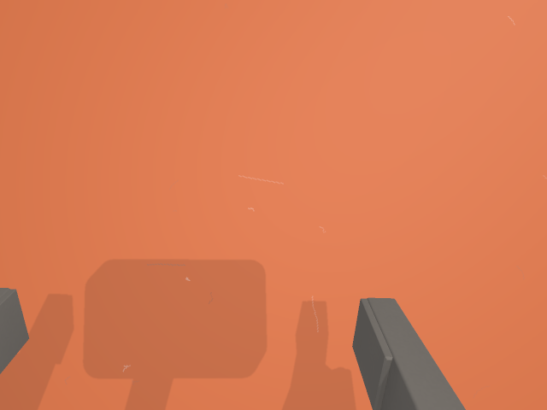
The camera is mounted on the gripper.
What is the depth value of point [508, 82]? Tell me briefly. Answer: 7.1 inches.
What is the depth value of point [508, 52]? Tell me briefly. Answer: 7.2 inches.
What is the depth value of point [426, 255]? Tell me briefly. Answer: 6.6 inches.
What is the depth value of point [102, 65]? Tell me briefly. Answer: 6.7 inches.
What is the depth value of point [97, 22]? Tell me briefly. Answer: 6.8 inches.
